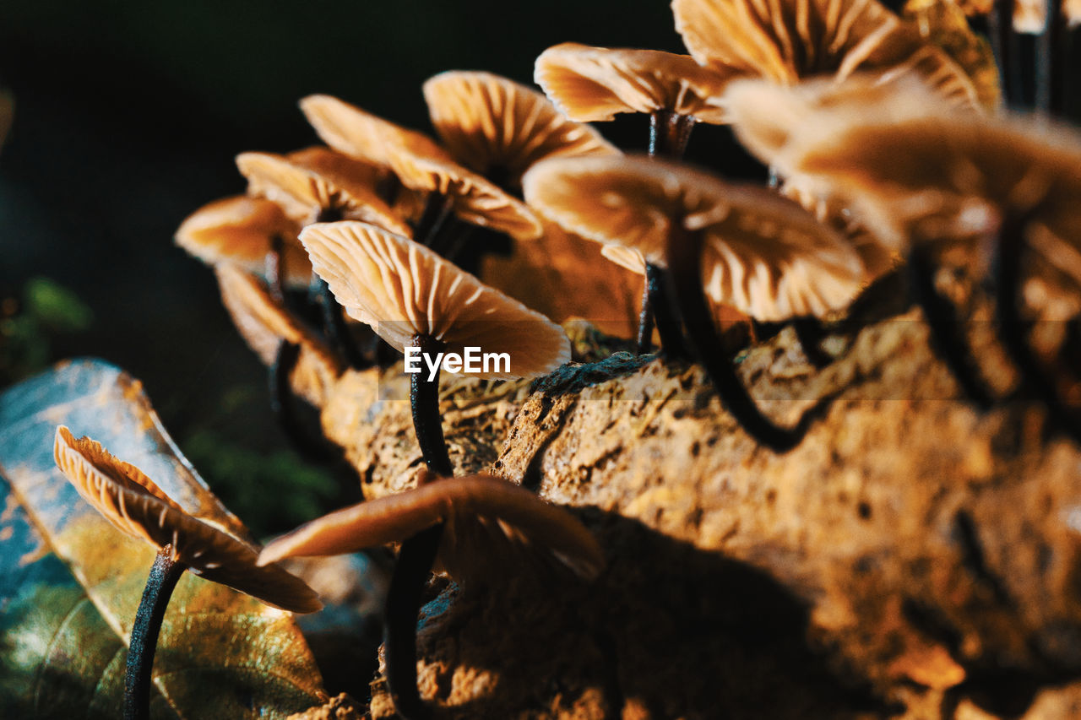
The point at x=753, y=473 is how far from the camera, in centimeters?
It's roughly 6.1cm from the lens.
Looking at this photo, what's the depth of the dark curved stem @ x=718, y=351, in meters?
0.060m.
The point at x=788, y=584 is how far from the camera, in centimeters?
It's about 5.8cm away.
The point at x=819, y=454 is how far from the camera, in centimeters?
It's roughly 5.8cm from the lens.
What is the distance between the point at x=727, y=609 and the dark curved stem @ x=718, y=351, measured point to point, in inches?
Around 0.8in, point to point.
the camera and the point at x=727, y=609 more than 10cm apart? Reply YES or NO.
NO.
